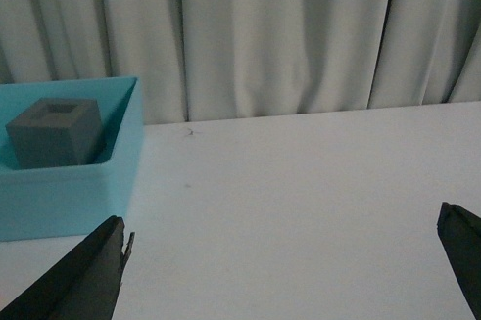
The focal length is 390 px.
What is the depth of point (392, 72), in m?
0.68
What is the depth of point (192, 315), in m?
0.37
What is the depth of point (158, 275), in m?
0.41
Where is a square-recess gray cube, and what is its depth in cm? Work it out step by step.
Location: (59, 131)
Endpoints: (9, 134), (102, 129)
Apparent size = √((102 − 9)² + (134 − 129)²) = 93 px
True size ≈ 12.6 cm
Depth = focal length × true size ÷ apparent size = 390 × 12.6 ÷ 93 = 52.8 cm
